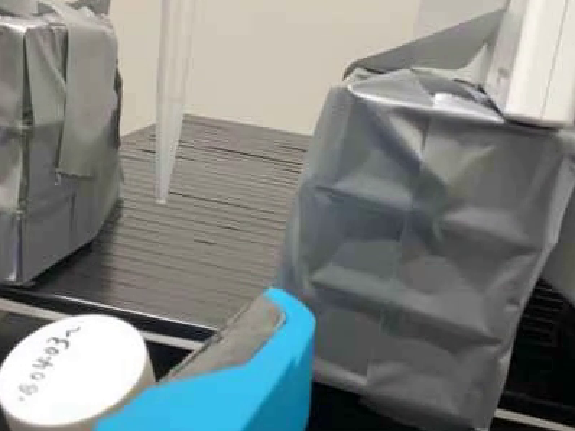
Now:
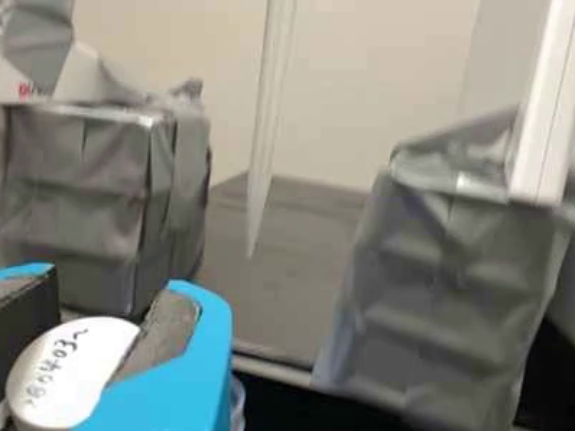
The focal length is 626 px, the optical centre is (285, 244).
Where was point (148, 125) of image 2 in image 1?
[21, 30]
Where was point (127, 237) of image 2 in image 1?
[5, 184]
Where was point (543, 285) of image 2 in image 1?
[544, 234]
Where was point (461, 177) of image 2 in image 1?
[438, 94]
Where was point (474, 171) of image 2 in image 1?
[452, 90]
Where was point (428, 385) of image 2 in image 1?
[395, 363]
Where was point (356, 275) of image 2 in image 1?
[303, 227]
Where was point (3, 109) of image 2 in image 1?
out of view
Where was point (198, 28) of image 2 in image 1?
out of view
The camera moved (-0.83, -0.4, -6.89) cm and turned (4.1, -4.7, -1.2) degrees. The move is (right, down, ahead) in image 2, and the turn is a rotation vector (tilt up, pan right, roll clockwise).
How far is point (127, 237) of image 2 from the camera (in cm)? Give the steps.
Match in image 1: (5, 184)
Lens distortion: small
Corrected for the turn = (5, 184) rotated by (-4.1, 4.7, 1.2) degrees = (66, 225)
Shift in x = 66 - 127 = -61 px
Pixels from centre = 66 - 285 = -219 px
Depth = (focal length × move right - pixels from centre × move ahead) / shift = (626 × (-0.83) - (-219) × (-6.89)) / (-61) = (-519.58 - 1508.91) / (-61) = -2028.49 / (-61) = 33.3 cm
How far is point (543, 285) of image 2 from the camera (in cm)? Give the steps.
Match in image 1: (544, 234)
Lens distortion: small
Corrected for the turn = (544, 234) rotated by (-4.1, 4.7, 1.2) degrees = (607, 286)
Shift in x = 607 - 543 = 64 px
Pixels from centre = 607 - 285 = 322 px
Depth = (focal length × move right - pixels from centre × move ahead) / shift = (626 × (-0.83) - 322 × (-6.89)) / 64 = (-519.58 - (-2218.58)) / 64 = 1699 / 64 = 26.5 cm
